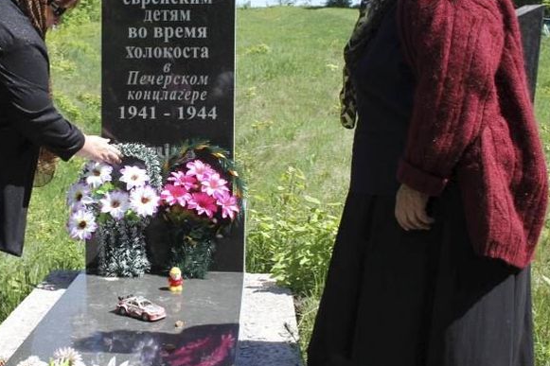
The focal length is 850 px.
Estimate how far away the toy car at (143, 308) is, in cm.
367.6
